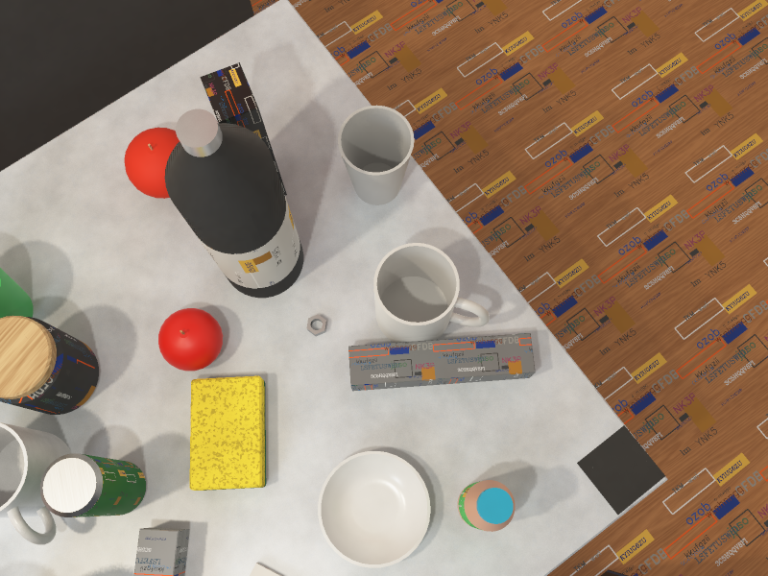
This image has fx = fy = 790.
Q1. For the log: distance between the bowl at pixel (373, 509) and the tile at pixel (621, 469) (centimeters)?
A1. 25.2

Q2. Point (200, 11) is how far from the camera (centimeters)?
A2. 111.4

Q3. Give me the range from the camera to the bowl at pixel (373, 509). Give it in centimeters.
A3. 78.7

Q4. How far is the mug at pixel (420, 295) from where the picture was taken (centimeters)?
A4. 84.5

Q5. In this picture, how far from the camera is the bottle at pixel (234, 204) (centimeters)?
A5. 61.4

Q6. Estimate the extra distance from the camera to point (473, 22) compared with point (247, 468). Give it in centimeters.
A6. 93.7

